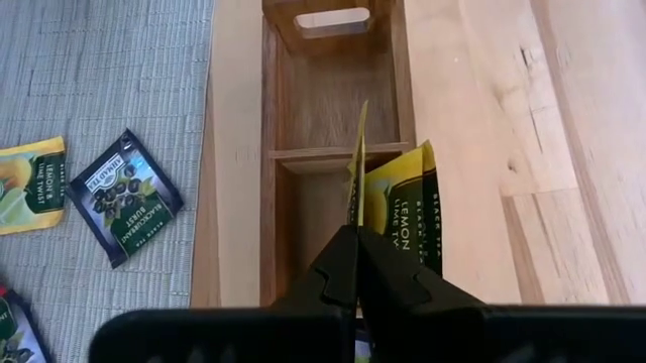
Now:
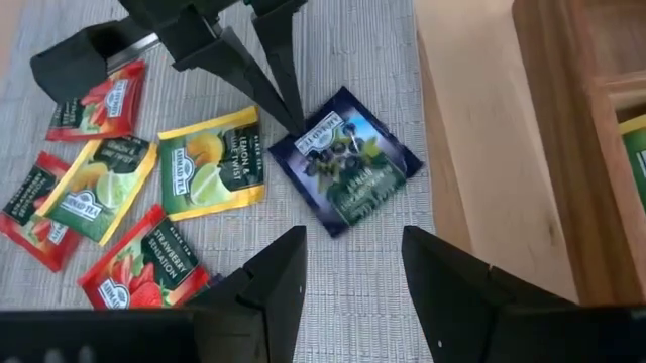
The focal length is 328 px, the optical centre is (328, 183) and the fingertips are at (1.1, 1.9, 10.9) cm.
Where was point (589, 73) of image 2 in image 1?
[267, 146]
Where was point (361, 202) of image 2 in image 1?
[136, 235]
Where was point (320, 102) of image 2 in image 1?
[112, 142]
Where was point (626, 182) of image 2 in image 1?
[268, 242]
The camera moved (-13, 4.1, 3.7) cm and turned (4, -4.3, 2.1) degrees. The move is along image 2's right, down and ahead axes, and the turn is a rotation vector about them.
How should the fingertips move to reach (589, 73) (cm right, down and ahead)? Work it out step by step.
Match in image 1: (267, 146)
Lens distortion: small
With the camera's turn undone = (267, 146) rotated by (-4, 4.3, -2.1) degrees = (292, 171)
Disparity in x = 292 − 589 = -297 px
Pixels from centre = 292 − 328 = -36 px
Depth = (focal length × move right − pixels from centre × move ahead) ÷ disparity = (328 × (-13) − (-36) × 3.7) ÷ (-297) = (-4264 − (-133.2)) ÷ (-297) = -4130.8 ÷ (-297) = 13.9 cm
Right of the camera = (x − centre x) × depth ÷ focal length = (589 − 328) × 13.9 ÷ 328 = 11.1 cm
Down from the camera = (y − centre y) × depth ÷ focal length = (73 − 183) × 13.9 ÷ 328 = -4.7 cm
Offset = (right, down, depth) − fingertips = (11.1, -4.7, 13.9) − (1.1, 1.9, 10.9) = (10.0, -6.6, 3.0) cm
Between the fingers? no
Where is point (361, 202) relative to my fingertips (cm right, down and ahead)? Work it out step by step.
Match in image 1: (136, 235)
Lens distortion: small
With the camera's turn undone = (136, 235) rotated by (-4, 4.3, -2.1) degrees = (168, 263)
Disparity in x = 168 − 361 = -193 px
Pixels from centre = 168 − 328 = -160 px
Depth = (focal length × move right − pixels from centre × move ahead) ÷ disparity = (328 × (-13) − (-160) × 3.7) ÷ (-193) = (-4264 − (-592)) ÷ (-193) = -3672 ÷ (-193) = 19.0 cm
Right of the camera = (x − centre x) × depth ÷ focal length = (361 − 328) × 19.0 ÷ 328 = 1.9 cm
Down from the camera = (y − centre y) × depth ÷ focal length = (202 − 183) × 19.0 ÷ 328 = 1.1 cm
Offset = (right, down, depth) − fingertips = (1.9, 1.1, 19.0) − (1.1, 1.9, 10.9) = (0.8, -0.8, 8.1) cm
Between the fingers? no
